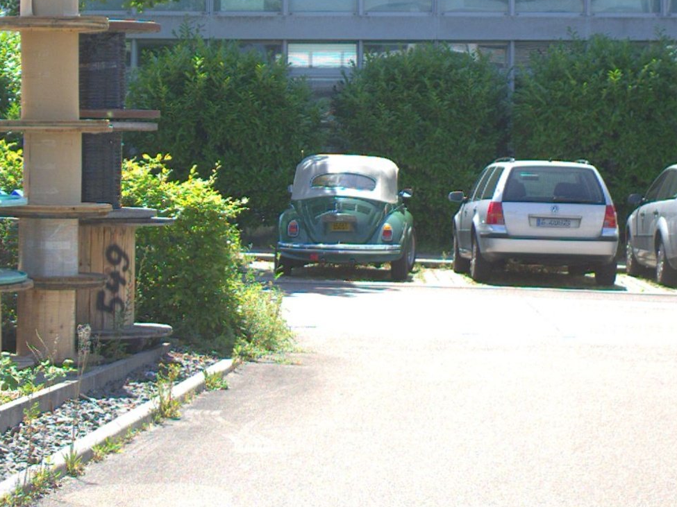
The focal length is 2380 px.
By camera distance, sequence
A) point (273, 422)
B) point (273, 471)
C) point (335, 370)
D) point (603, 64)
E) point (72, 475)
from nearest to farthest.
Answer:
1. point (72, 475)
2. point (273, 471)
3. point (273, 422)
4. point (335, 370)
5. point (603, 64)

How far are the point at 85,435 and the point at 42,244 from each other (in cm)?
531

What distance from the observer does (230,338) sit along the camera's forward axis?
18.1 metres

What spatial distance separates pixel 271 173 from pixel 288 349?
51.6 feet

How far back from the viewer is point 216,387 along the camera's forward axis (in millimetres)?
15287

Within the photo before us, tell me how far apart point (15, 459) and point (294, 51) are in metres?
27.9

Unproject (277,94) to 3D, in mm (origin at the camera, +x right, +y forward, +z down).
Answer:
(-870, 33813, -2250)

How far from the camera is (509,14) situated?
38.0 metres

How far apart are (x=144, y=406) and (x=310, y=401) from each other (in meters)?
1.37

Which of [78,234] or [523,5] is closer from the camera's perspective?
[78,234]

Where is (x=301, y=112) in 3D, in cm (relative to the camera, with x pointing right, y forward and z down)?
(-53, 3378, -200)

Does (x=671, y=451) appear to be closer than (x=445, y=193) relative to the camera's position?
Yes

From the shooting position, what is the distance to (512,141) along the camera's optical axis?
113ft

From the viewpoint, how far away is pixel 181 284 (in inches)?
716

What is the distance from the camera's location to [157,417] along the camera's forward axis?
13.5 m

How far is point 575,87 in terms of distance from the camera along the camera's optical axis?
3406 centimetres

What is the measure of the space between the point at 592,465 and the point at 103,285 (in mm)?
4496

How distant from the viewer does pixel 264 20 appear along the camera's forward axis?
3771 cm

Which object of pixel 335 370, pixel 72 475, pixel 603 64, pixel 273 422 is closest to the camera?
pixel 72 475

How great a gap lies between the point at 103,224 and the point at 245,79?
18105 millimetres

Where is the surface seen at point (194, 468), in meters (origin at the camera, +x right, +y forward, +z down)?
(-0.73, 12.06, 1.08)

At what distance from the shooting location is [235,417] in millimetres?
14245

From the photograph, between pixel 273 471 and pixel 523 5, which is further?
pixel 523 5
